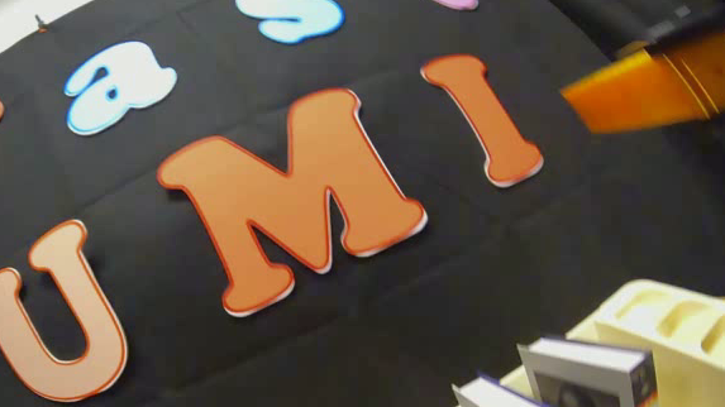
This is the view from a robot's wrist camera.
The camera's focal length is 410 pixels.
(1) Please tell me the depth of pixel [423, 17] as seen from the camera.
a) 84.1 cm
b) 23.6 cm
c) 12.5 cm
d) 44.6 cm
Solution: a
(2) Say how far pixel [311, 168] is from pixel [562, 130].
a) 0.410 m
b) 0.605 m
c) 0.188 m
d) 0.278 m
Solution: b
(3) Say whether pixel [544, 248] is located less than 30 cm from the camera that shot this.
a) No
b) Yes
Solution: a
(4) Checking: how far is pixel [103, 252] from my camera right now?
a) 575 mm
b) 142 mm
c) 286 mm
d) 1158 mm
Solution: a
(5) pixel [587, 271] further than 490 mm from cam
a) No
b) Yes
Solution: b
